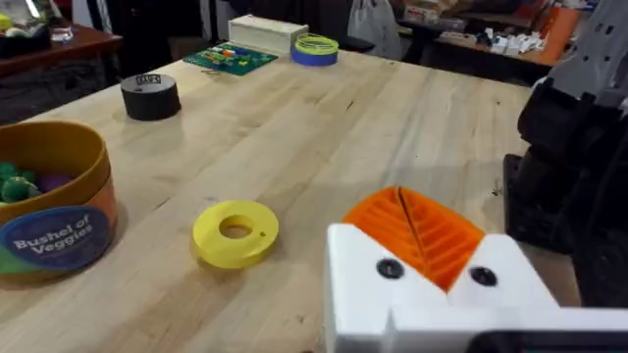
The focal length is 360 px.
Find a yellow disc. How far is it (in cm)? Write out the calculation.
Pixel: (228, 253)
Opposite edges: (192, 234), (277, 234)
Span in the image = 277 - 192 = 85 px
Physical span ≈ 8.5 cm
Distance from the camera = focal length * physical span / span in the image = 360 * 8.5 / 85 = 36.0 cm
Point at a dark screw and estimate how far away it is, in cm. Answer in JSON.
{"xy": [389, 266], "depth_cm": 11.7}
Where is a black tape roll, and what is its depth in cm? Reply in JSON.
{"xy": [149, 89], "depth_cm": 57.2}
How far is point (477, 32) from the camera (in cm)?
176.7
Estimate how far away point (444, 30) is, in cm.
174.8
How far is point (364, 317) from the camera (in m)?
0.099
